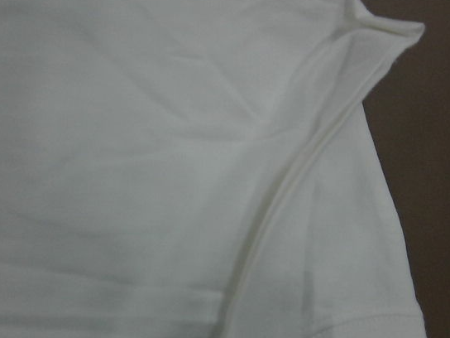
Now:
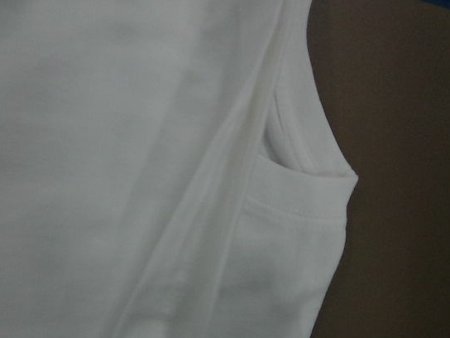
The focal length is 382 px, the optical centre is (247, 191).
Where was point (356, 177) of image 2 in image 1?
out of view
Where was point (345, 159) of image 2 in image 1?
out of view
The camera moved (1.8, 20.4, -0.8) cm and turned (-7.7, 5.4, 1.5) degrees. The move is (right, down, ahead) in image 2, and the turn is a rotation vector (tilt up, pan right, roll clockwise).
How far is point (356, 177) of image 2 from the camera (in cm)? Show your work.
In image 1: out of view, so can't triangulate
Depth: about 19.9 cm
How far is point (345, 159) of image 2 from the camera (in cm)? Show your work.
In image 1: out of view, so can't triangulate
Depth: about 19.7 cm
